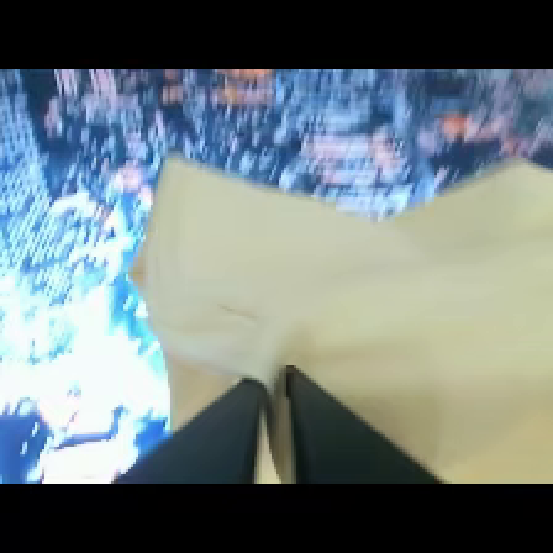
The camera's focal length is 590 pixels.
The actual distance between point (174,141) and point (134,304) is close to 0.09 meters.
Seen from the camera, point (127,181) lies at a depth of 0.30 meters.
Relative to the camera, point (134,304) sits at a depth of 0.28 meters.
